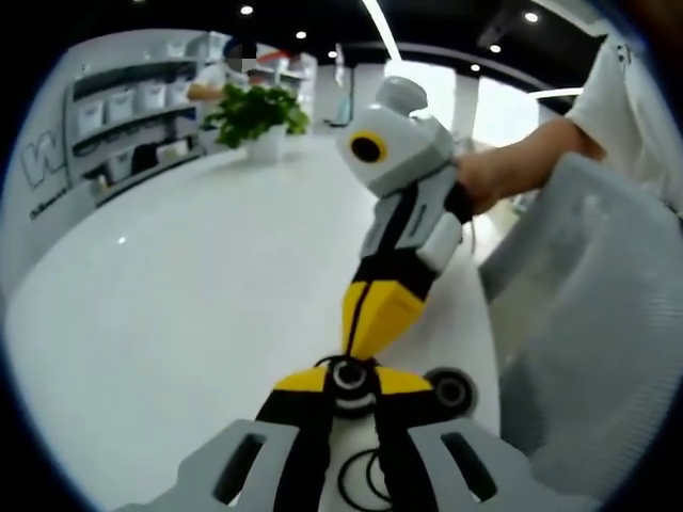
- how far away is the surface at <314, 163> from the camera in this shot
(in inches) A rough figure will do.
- The surface at <314, 163> sits about 26 in away.
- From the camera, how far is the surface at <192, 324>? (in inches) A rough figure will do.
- Close to 6 in.
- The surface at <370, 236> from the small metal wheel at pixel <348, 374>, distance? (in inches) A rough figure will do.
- roughly 4 in
